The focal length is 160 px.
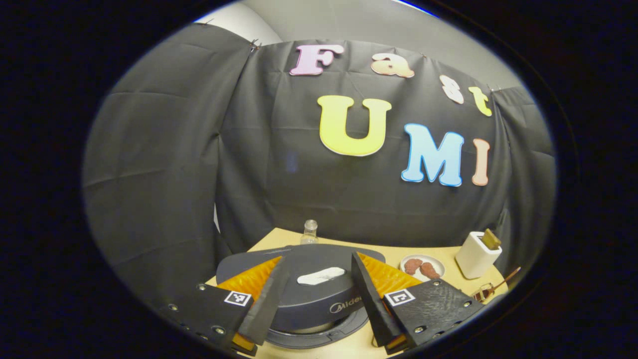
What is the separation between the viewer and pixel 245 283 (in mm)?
92

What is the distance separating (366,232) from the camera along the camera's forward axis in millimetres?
715

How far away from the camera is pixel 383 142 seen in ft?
2.173

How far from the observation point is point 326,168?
28.05 inches

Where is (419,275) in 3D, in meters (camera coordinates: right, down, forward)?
(0.354, 0.370, 0.382)

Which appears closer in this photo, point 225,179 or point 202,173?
point 202,173

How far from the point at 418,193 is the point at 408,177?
10.8 centimetres

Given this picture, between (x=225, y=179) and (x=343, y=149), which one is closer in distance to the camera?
(x=343, y=149)

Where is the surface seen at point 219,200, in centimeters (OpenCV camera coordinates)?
(-59.2, 12.0, 80.7)

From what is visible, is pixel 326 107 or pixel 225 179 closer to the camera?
pixel 326 107

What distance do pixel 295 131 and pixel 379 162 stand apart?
16.65 inches

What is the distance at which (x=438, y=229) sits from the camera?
65.0 cm

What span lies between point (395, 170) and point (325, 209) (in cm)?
38.1

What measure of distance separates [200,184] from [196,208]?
145mm

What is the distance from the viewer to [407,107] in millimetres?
632

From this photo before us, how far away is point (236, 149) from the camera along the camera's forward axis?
0.759 meters

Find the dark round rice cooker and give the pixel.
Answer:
(311, 294)

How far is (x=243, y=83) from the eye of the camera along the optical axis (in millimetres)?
731
